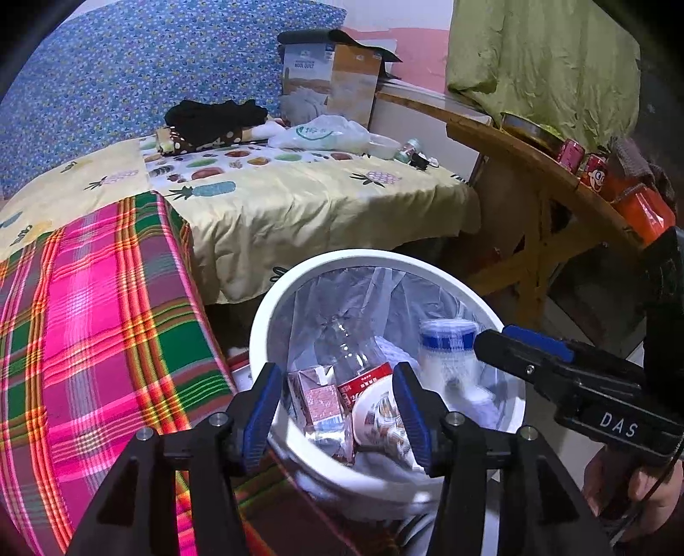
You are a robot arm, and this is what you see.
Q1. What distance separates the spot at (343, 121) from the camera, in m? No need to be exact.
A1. 0.86

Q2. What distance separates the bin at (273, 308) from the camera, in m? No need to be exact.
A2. 0.20

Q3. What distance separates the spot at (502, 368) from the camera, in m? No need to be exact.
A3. 0.12

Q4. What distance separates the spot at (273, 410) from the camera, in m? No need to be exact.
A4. 0.10

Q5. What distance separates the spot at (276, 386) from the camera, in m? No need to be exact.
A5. 0.11

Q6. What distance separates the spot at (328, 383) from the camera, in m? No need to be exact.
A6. 0.24

